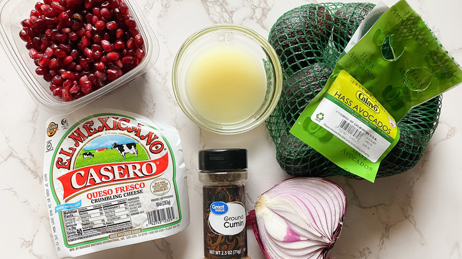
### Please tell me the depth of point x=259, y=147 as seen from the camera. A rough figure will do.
0.51 m

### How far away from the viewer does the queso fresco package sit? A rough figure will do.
0.47 m

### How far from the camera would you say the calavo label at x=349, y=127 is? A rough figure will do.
0.43 m

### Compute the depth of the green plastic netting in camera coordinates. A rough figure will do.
0.46 m

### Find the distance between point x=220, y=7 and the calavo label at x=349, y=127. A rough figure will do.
0.18 m

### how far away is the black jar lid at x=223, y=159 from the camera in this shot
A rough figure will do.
0.45 m

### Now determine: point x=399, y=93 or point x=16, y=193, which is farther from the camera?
Point x=16, y=193

